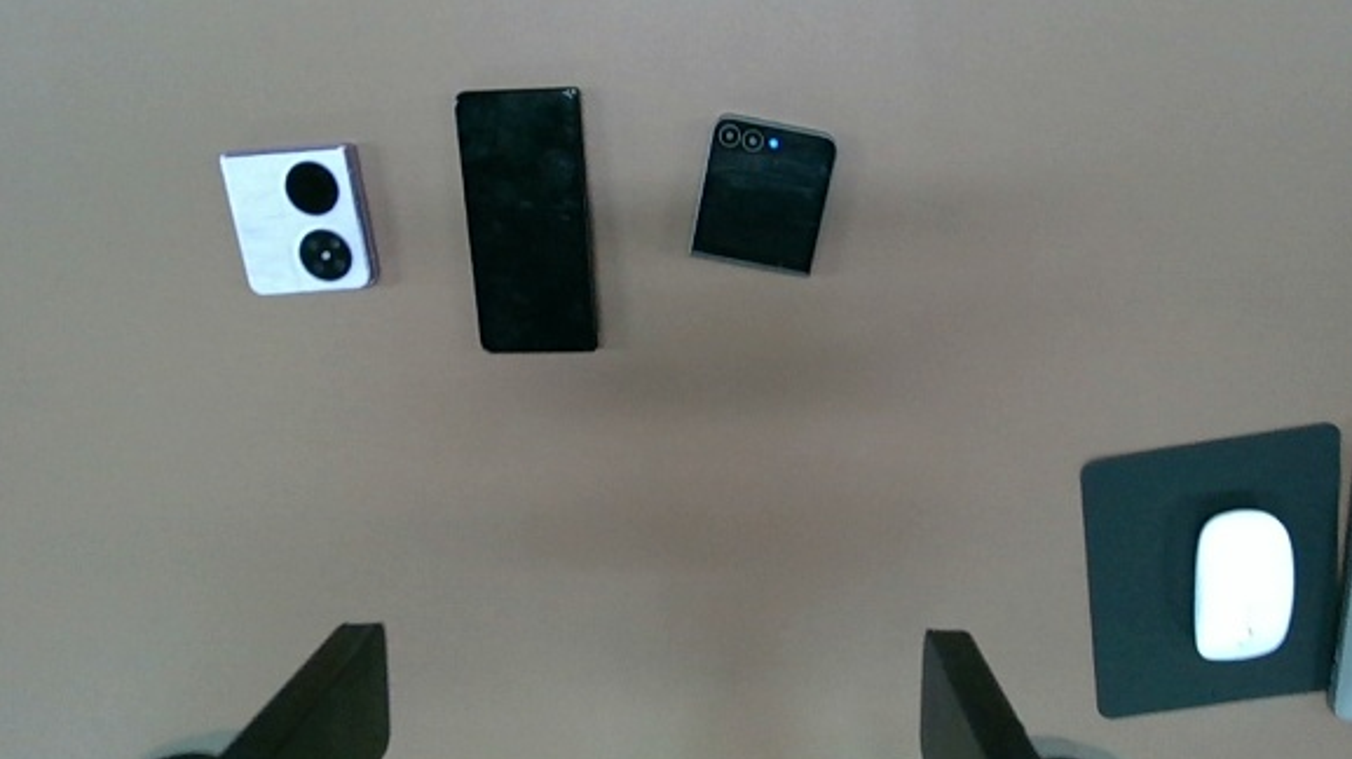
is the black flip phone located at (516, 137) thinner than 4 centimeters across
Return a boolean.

false

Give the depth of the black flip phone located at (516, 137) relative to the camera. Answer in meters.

0.515

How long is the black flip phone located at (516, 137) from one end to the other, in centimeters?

15.4

